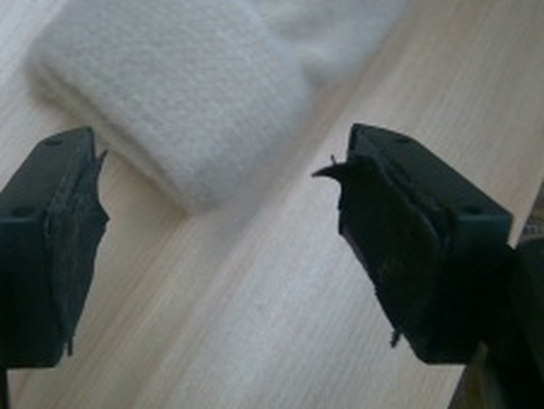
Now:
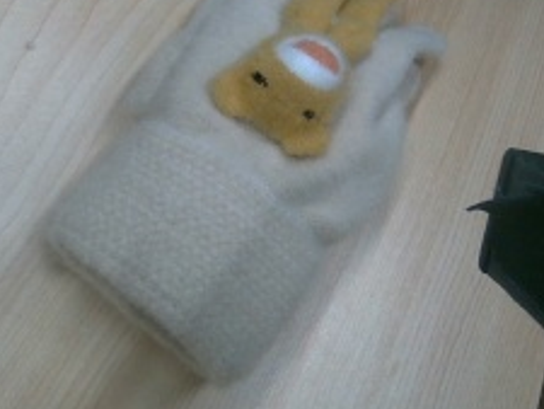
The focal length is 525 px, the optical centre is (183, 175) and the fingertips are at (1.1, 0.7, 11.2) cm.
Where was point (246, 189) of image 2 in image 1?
[237, 16]
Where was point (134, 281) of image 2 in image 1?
[116, 101]
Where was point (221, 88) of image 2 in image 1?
out of view
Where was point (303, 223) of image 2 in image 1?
[294, 59]
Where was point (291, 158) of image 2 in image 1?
out of view
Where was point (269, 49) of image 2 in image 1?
out of view
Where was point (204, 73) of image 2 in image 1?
out of view
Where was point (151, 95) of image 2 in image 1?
out of view
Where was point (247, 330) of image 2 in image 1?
[228, 158]
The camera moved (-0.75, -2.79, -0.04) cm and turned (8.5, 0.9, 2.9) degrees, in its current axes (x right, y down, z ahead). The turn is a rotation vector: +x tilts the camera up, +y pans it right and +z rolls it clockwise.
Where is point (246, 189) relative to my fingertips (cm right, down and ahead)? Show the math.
Same point in image 1: (237, 16)
Lens distortion: small
Corrected for the turn = (237, 16) rotated by (-8.5, -0.9, -2.9) degrees = (221, 96)
Parallax in y = 96 - 189 = -93 px
Pixels from centre = 96 - 175 = -79 px
Depth = (focal length * move down - pixels from centre * move ahead) / parallax = (525 * (-2.79) - (-79) * (-0.04)) / (-93) = (-1464.75 - 3.16) / (-93) = -1467.91 / (-93) = 15.8 cm
Right of the camera = (x - centre x) * depth / focal length = (246 - 183) * 15.8 / 525 = 1.9 cm
Down from the camera = (y - centre y) * depth / focal length = (189 - 175) * 15.8 / 525 = 0.4 cm
From the fingertips = (right, down, depth) - fingertips = (1.9, 0.4, 15.8) - (1.1, 0.7, 11.2) = (0.8, -0.3, 4.6) cm
If I closed now, would that point be between the fingertips? no
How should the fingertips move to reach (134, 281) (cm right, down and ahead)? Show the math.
Same point in image 1: (116, 101)
Lens distortion: small
Corrected for the turn = (116, 101) rotated by (-8.5, -0.9, -2.9) degrees = (107, 183)
Parallax in y = 183 - 281 = -98 px
Pixels from centre = 183 - 175 = 8 px
Depth = (focal length * move down - pixels from centre * move ahead) / parallax = (525 * (-2.79) - 8 * (-0.04)) / (-98) = (-1464.75 - (-0.32)) / (-98) = -1464.43 / (-98) = 14.9 cm
Right of the camera = (x - centre x) * depth / focal length = (134 - 183) * 14.9 / 525 = -1.4 cm
Down from the camera = (y - centre y) * depth / focal length = (281 - 175) * 14.9 / 525 = 3.0 cm
From the fingertips = (right, down, depth) - fingertips = (-1.4, 3.0, 14.9) - (1.1, 0.7, 11.2) = (-2.5, 2.3, 3.7) cm
If I closed now, would that point be between the fingertips? no
